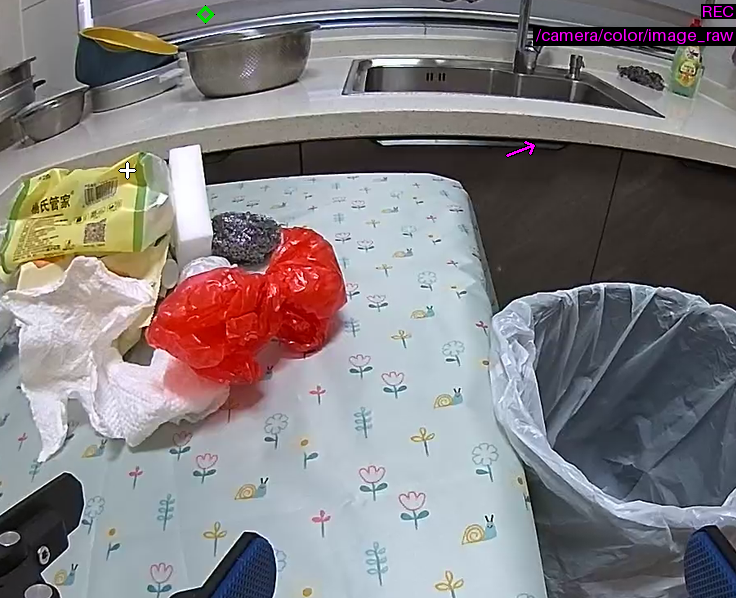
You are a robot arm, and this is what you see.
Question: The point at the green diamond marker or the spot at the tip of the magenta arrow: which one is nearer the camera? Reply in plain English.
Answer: Out of the point at the green diamond marker and the spot at the tip of the magenta arrow, closest to the camera is the spot at the tip of the magenta arrow.

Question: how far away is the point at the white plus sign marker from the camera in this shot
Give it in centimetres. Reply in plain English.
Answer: From where the picture was taken, the point at the white plus sign marker is about 39.4 cm away.

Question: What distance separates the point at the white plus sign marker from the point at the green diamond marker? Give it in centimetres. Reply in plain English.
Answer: As the crow flies, the point at the white plus sign marker to the point at the green diamond marker is 100.0 cm.

